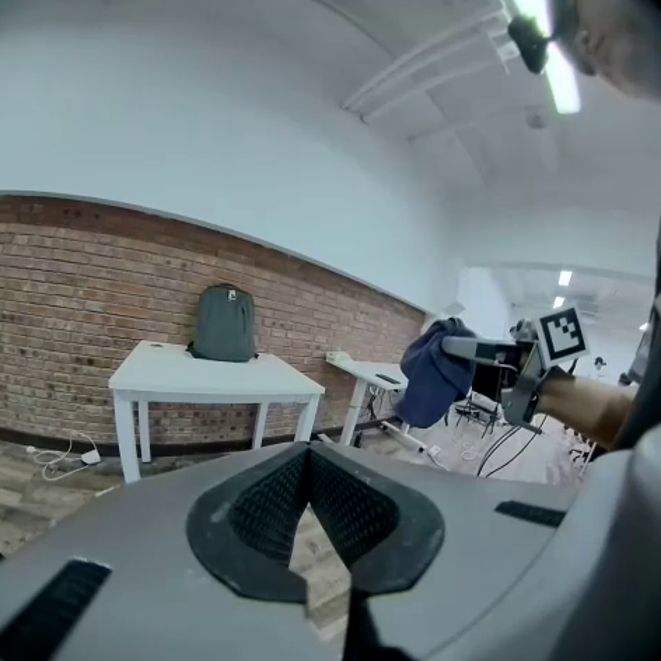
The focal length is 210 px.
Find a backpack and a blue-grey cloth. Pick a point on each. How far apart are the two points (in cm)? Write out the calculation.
Backpack: at (226, 315), depth ≈ 99.9 cm
Blue-grey cloth: at (441, 380), depth ≈ 28.3 cm
Difference in the image plane ≈ 61.4 cm
Depth difference = 99.9 − 28.3 = 71.6 cm
Straight-line distance = √(difference in the image plane² + depth difference²) = √(61.4² + 71.6²) = 94.3 cm
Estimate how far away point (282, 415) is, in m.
1.532
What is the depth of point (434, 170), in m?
1.749
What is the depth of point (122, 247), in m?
0.836
